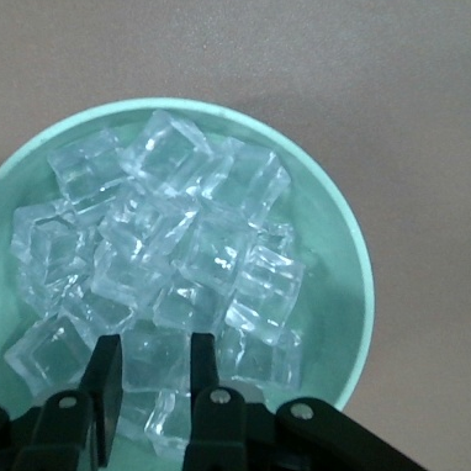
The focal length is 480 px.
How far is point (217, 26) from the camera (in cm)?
18.8
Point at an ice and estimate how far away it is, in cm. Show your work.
Pixel: (270, 278)
Opposite edges: (246, 332), (281, 256)
Size in the image = sqrt((281 - 246)^2 + (332 - 256)^2) = 84 px
Physical size: about 3.1 cm
Distance = focal length * physical size / size in the image = 480 * 3.1 / 84 = 17.7 cm
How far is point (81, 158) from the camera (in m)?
0.164
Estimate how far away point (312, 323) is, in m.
0.177
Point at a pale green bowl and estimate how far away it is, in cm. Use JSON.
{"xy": [333, 315], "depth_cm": 16.6}
